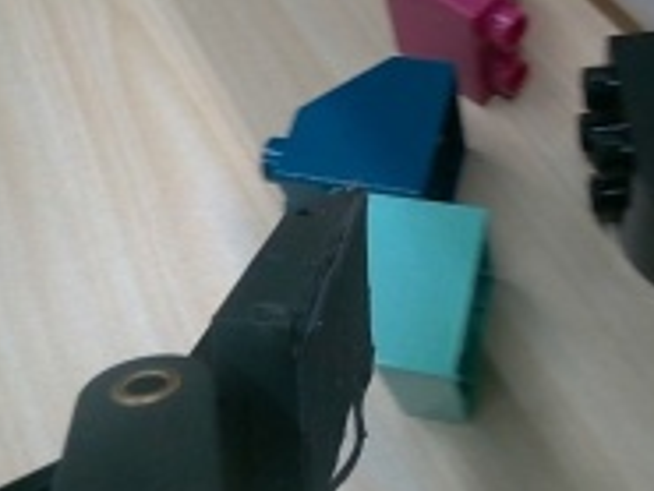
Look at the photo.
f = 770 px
Query: Is the camera more than 30 cm away from the teal brick at 429,302?
Result: No
Query: Which is further off, the spot at pixel 369,436 or the spot at pixel 37,369? Use a full sentence.
Result: Comparing how far the spot at pixel 369,436 and the spot at pixel 37,369 are from the camera, the farther is the spot at pixel 37,369.
Query: So how far away from us is the spot at pixel 136,330 in this picture in cm? Use a full sentence.
Result: The spot at pixel 136,330 appears at a camera distance of 17.7 cm.
Query: Give me the range from the camera to the spot at pixel 185,330. (in cm) Tell me briefly.
Result: The depth of the spot at pixel 185,330 is 17.4 cm.
Query: What distance is the spot at pixel 422,358 from the camera at in cm? Use a full sentence.
Result: The estimated depth of the spot at pixel 422,358 from the camera is 12.5 cm.
Query: The spot at pixel 464,280 — depth in cm? Use a full sentence.
Result: The spot at pixel 464,280 appears at a camera distance of 12.9 cm.
Query: What's the z-distance of the spot at pixel 334,22 from the camera in cm? Tell me briefly.
Result: The depth of the spot at pixel 334,22 is 20.5 cm.
